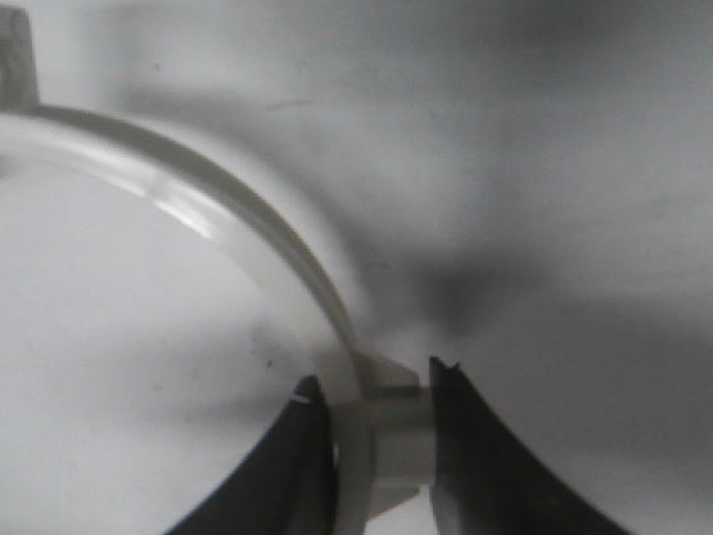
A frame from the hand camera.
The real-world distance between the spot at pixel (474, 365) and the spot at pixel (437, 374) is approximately 2.6 centimeters.
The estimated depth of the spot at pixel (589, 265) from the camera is 12.9 centimeters.
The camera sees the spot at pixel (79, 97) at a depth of 12.8 centimeters.
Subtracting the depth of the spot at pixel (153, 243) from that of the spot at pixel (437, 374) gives -2.1 centimeters.
